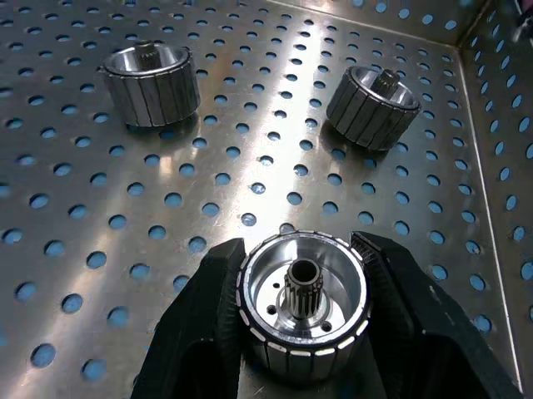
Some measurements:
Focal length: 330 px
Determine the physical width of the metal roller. around 0.033 m
